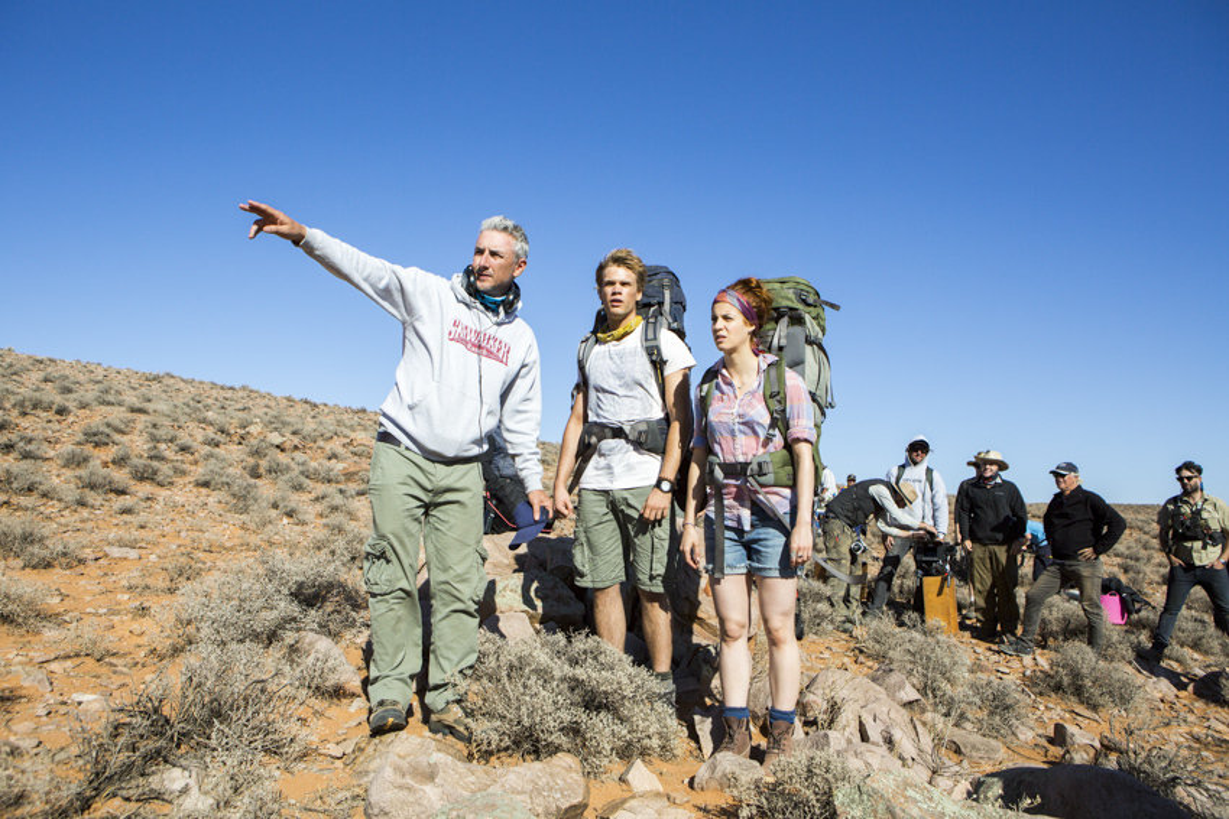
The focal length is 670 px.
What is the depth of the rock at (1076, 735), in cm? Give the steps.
Edge pixels: (1052, 740), (1099, 742)
True size ≈ 33.7 cm
Size in pixels = √((1099 - 1052)² + (742 - 740)²) = 47 px
Distance from the camera = focal length · true size / size in pixels = 670 · 33.7 / 47 = 480.4 cm
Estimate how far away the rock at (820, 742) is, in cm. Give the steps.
Edge pixels: (801, 742), (848, 745)
True size ≈ 23.8 cm
Size in pixels = √((848 - 801)² + (745 - 742)²) = 47 px
Distance from the camera = focal length · true size / size in pixels = 670 · 23.8 / 47 = 339.3 cm
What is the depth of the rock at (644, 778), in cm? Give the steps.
Edge pixels: (631, 762), (660, 792)
True size ≈ 19.3 cm
Size in pixels = √((660 - 631)² + (792 - 762)²) = 42 px
Distance from the camera = focal length · true size / size in pixels = 670 · 19.3 / 42 = 307.9 cm
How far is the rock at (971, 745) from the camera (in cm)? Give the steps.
Edge pixels: (946, 736), (1003, 756)
True size ≈ 39.1 cm
Size in pixels = √((1003 - 946)² + (756 - 736)²) = 60 px
Distance from the camera = focal length · true size / size in pixels = 670 · 39.1 / 60 = 436.6 cm
